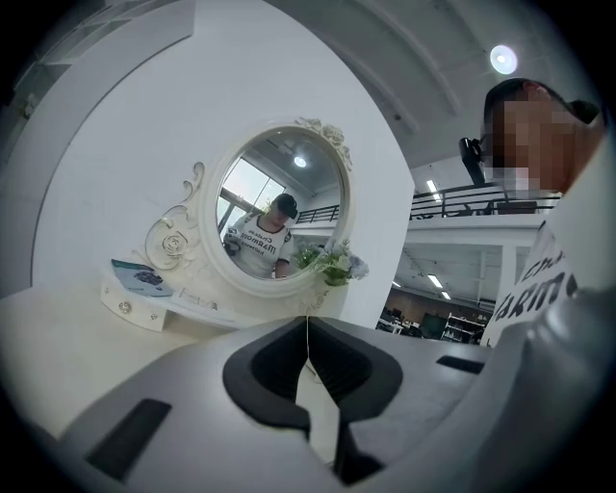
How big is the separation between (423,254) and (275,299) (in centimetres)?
382.0

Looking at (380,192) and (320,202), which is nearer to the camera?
(320,202)

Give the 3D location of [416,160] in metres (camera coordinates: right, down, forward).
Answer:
(3.285, -2.595, 3.352)

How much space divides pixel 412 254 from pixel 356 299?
3.611 meters

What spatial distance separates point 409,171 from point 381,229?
2.273ft

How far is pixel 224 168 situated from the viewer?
0.348 metres

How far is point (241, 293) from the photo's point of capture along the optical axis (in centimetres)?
40.6

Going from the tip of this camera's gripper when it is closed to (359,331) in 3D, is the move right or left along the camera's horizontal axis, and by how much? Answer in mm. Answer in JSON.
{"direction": "right", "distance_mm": 25}

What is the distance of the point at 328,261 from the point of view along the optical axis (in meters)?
0.429

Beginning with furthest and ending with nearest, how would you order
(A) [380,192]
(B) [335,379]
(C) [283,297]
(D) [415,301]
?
(D) [415,301] > (A) [380,192] > (C) [283,297] > (B) [335,379]

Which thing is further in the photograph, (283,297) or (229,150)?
(283,297)

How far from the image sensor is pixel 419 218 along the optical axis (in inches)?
110.74

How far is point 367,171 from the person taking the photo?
656mm

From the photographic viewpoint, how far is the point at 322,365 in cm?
8.4

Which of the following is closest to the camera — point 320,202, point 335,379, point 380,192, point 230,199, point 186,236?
point 335,379

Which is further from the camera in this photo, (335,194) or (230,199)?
(335,194)

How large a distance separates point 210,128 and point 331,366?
573mm

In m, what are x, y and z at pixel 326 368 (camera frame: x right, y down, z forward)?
(0.014, 0.081, 0.080)

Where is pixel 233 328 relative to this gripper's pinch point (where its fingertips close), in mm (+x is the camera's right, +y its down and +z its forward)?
(-176, 136, 180)

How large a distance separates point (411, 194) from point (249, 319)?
4.227 feet

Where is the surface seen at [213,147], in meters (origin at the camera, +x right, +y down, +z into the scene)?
(-0.262, -0.281, 0.323)

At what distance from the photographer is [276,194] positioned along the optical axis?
473 mm

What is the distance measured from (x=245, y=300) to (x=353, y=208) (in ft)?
1.749

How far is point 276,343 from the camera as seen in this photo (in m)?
0.073

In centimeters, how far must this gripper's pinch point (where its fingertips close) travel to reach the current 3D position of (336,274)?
34.8

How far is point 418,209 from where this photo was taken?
2815mm

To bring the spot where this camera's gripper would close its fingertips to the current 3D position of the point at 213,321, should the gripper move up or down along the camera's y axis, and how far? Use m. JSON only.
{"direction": "down", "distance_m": 0.110}
